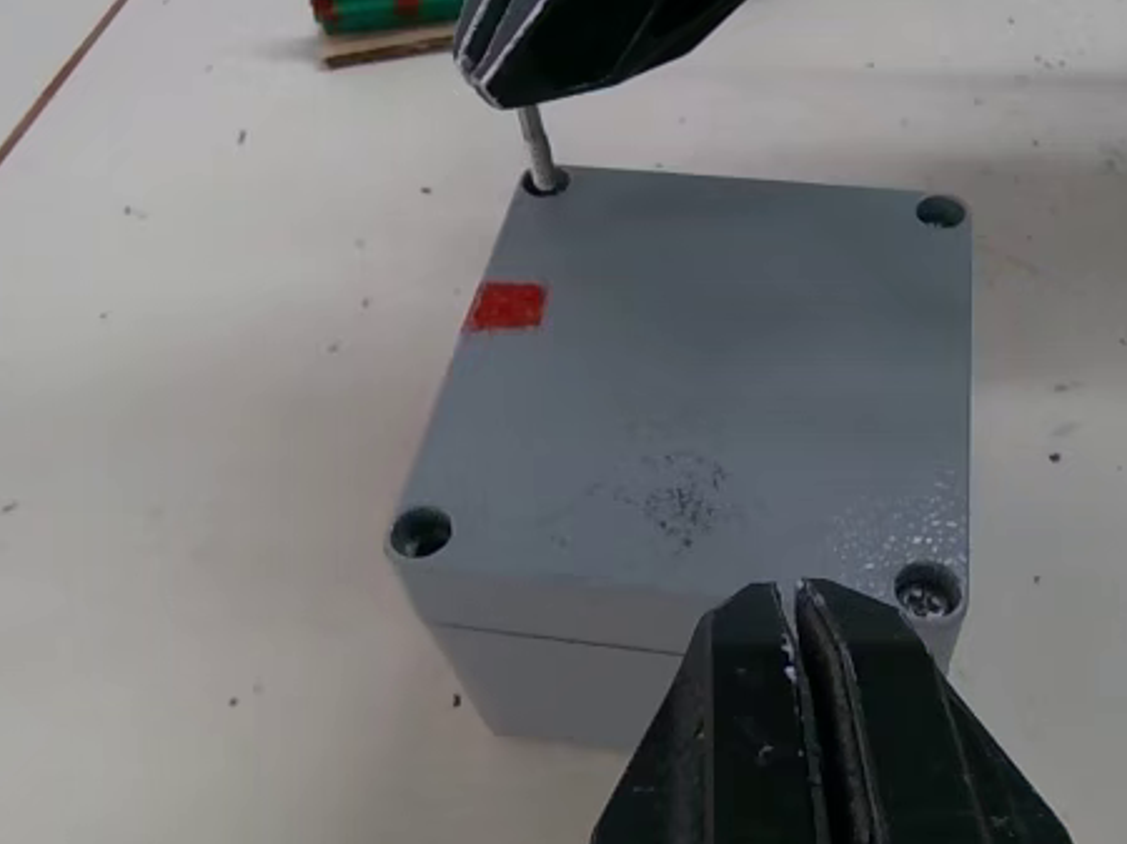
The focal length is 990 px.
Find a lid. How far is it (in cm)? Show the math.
Pixel: (707, 409)
Opposite edges: (439, 397), (966, 434)
Size in pixels = √((966 - 439)² + (434 - 397)²) = 528 px
Real size ≈ 6.8 cm
Distance = focal length × real size / size in pixels = 990 × 6.8 / 528 = 12.8 cm
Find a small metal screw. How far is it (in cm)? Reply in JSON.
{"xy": [542, 154], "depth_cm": 15.1}
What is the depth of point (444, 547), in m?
0.12
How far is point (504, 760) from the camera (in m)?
0.17
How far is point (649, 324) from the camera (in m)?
0.14
